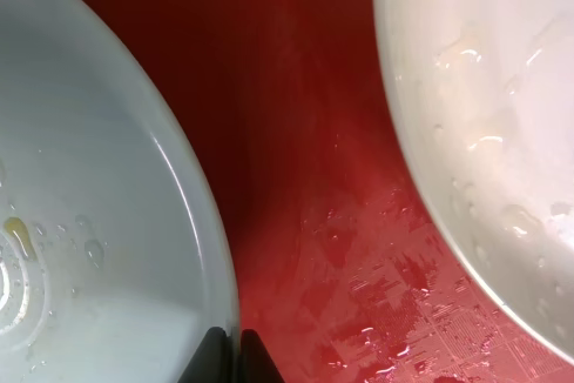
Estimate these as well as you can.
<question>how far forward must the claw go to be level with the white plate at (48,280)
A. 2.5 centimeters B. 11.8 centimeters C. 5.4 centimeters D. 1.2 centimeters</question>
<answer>A</answer>
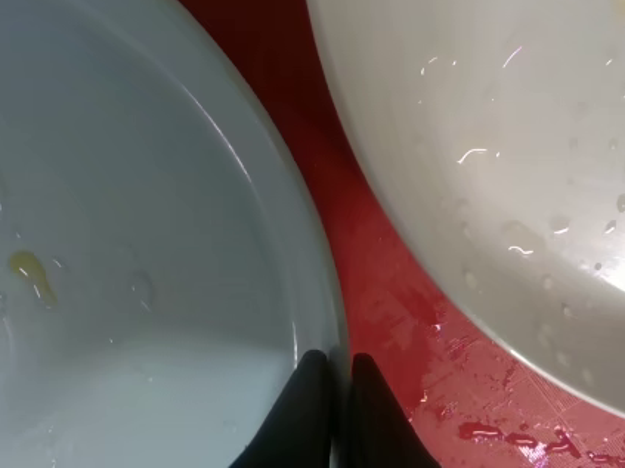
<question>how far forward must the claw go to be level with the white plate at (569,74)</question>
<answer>1.7 centimeters</answer>
